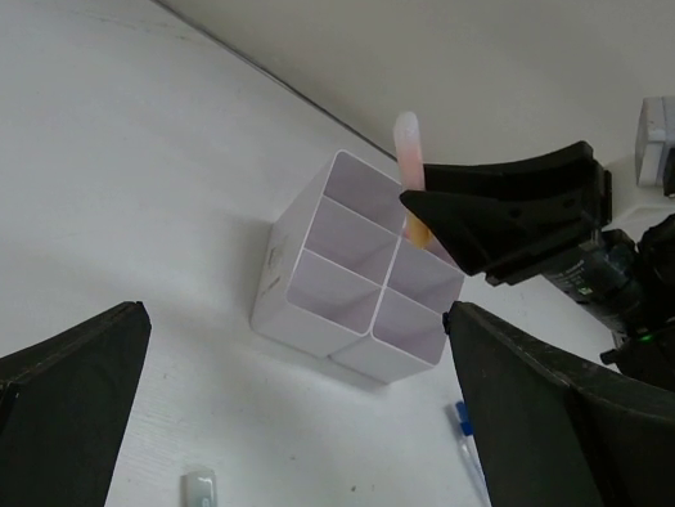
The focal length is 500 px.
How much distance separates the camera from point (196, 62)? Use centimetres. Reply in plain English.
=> The distance between the lens and point (196, 62) is 62.5 centimetres.
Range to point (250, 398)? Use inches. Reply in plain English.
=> Looking through the camera, point (250, 398) is about 18.0 inches away.
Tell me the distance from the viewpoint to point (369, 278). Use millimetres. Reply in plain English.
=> From the viewpoint of this photo, point (369, 278) is 518 millimetres away.
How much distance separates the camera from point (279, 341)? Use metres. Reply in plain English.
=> Looking through the camera, point (279, 341) is about 0.504 metres away.
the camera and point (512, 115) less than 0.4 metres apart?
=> no
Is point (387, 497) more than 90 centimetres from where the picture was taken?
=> no
